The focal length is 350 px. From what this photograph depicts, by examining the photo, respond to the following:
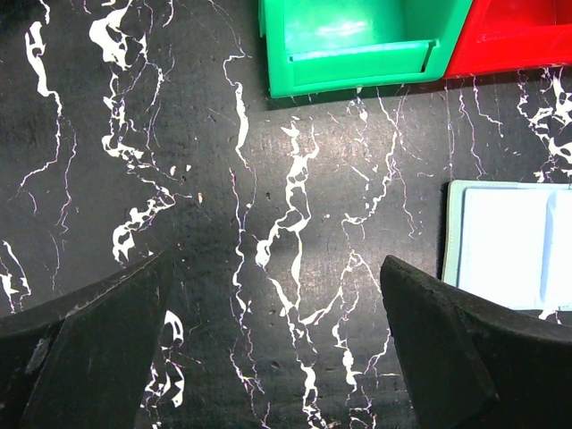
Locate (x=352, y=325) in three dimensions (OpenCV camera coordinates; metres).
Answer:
(0.058, 0.087, 0.279)

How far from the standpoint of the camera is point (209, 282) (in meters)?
0.270

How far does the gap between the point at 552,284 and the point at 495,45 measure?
19.3 cm

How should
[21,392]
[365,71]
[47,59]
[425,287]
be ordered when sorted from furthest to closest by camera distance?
1. [47,59]
2. [365,71]
3. [425,287]
4. [21,392]

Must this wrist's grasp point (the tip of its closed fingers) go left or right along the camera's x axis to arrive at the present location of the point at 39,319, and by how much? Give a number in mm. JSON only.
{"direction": "left", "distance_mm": 51}

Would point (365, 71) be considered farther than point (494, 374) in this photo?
Yes

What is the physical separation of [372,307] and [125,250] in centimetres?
19.6

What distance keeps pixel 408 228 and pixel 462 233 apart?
0.041 meters

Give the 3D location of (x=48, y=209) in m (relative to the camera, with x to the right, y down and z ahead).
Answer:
(-0.172, -0.006, 0.259)

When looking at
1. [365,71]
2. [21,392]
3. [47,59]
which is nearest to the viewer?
[21,392]

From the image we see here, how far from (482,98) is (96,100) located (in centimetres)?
29.4

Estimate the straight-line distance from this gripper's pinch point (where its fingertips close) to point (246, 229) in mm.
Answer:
122

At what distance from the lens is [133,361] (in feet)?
0.361

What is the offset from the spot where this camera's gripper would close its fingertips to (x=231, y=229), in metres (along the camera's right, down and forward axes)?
(-0.035, -0.010, 0.119)

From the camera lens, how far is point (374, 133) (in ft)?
0.884

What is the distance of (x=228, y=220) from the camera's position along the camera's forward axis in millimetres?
267

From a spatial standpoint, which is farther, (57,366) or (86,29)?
(86,29)

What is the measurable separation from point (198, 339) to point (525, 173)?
29.1cm

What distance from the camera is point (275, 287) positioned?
273 mm

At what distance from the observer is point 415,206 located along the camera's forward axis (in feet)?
0.903

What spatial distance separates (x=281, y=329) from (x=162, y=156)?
161mm

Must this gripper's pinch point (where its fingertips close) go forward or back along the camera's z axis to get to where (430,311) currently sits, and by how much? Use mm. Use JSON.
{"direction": "back", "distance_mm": 50}

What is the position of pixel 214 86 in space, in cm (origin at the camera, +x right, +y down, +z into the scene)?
(-4.9, -9.7, 26.0)

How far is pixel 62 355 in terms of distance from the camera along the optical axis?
74mm

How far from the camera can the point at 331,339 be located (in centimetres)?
27.8

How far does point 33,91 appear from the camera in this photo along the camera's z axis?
252 millimetres

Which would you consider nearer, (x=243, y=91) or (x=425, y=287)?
(x=425, y=287)
